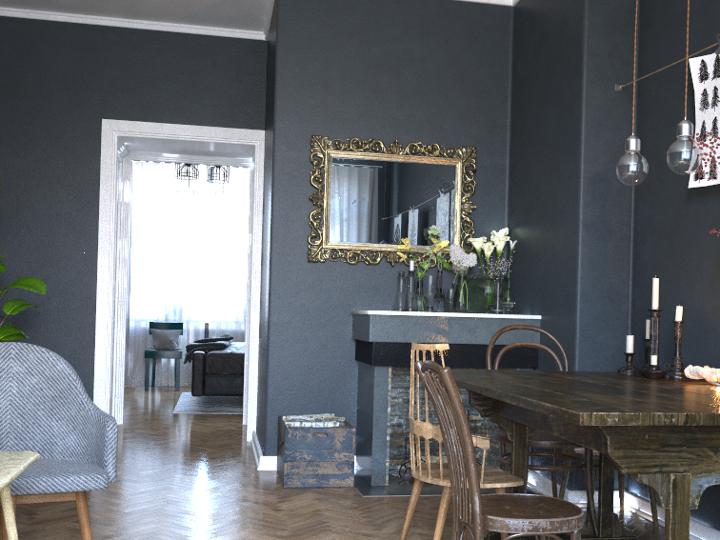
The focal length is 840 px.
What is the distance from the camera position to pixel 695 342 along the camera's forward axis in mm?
3711

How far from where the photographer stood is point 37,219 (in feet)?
19.7

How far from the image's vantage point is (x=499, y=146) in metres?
5.40

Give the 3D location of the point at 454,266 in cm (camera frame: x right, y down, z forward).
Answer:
(59, -2, 520)

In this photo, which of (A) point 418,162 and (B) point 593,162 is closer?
(B) point 593,162

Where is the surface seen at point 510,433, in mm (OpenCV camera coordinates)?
(612, 664, 3375)

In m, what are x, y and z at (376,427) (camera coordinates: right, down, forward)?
(0.09, 0.87, 4.63)

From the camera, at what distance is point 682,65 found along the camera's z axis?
156 inches

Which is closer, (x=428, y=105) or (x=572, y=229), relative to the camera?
(x=572, y=229)

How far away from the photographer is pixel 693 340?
12.2ft

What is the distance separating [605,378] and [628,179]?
78 cm

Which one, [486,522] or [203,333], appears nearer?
[486,522]

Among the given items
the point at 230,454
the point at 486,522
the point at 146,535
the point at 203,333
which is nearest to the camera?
the point at 486,522

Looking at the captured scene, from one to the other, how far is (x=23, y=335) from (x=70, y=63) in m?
2.22

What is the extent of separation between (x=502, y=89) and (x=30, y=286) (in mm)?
3074

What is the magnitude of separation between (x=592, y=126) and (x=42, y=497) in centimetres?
310

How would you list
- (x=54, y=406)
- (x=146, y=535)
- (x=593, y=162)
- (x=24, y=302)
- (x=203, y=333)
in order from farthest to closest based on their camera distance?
(x=203, y=333), (x=24, y=302), (x=593, y=162), (x=146, y=535), (x=54, y=406)

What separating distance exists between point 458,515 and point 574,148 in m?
2.56

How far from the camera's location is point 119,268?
6.96 meters

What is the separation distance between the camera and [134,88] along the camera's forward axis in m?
6.17

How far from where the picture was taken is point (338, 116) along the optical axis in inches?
206

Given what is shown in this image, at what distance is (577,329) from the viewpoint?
4.27m

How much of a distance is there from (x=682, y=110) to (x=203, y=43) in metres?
3.63
